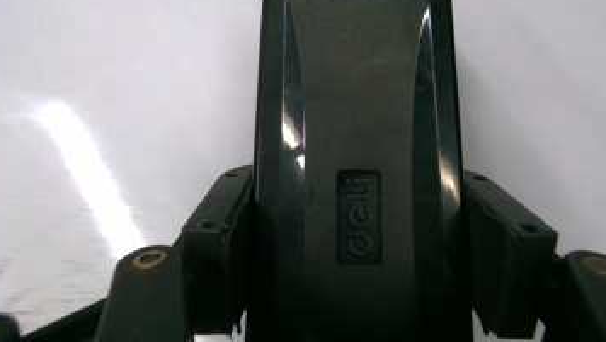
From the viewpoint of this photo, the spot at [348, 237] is 7 cm away.
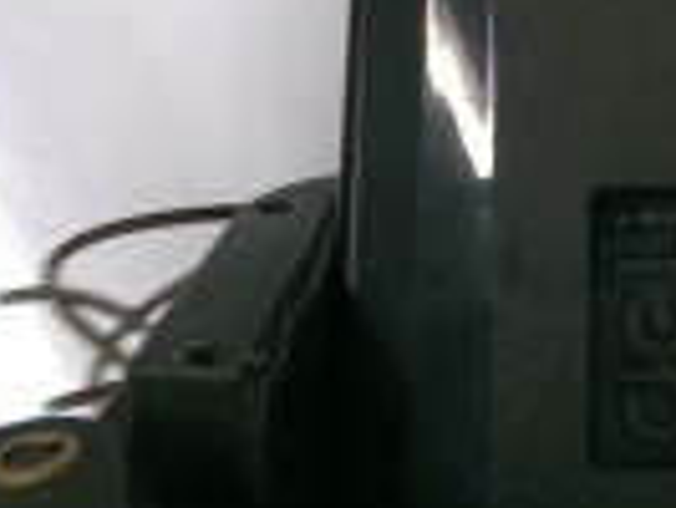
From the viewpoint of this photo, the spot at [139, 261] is 12 cm away.
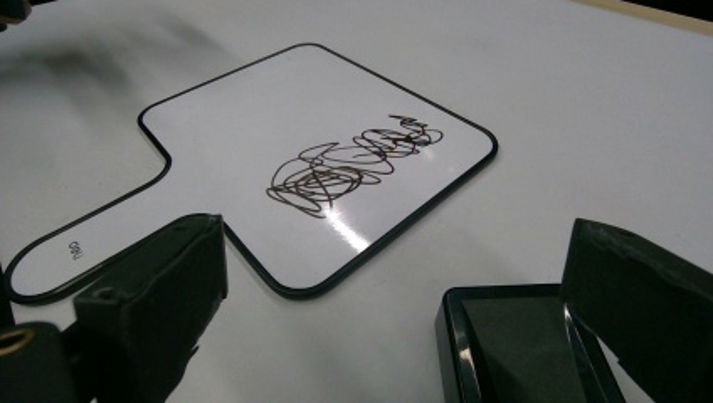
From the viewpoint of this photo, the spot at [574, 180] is 21 cm away.
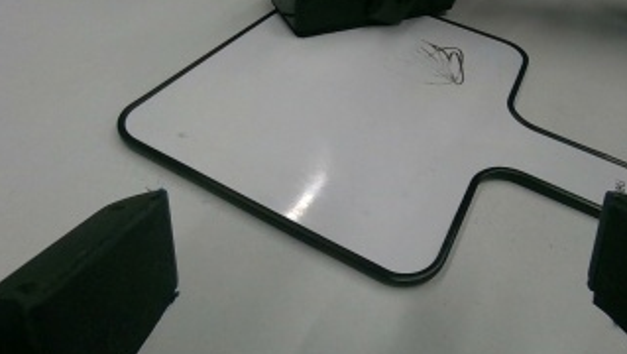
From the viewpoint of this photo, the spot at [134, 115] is 21 cm away.
